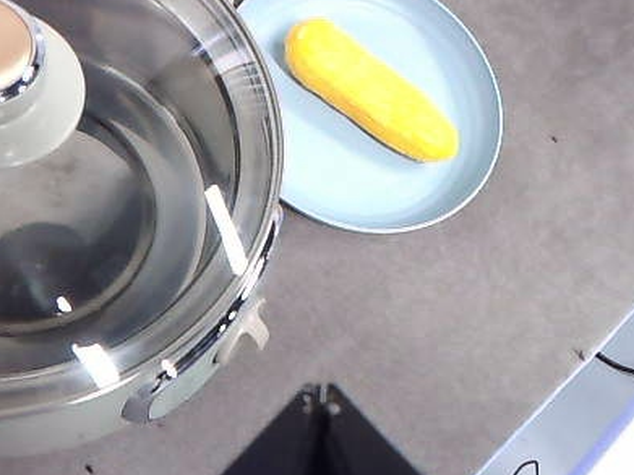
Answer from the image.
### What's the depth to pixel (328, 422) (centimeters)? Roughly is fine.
11 centimeters.

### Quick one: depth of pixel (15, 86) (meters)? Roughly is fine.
0.26 meters.

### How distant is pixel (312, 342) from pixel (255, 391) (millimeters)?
46 millimeters.

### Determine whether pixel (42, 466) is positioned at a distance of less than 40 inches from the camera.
Yes.

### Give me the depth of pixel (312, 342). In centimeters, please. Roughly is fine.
45 centimeters.

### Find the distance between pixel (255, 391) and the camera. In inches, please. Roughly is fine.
17 inches.

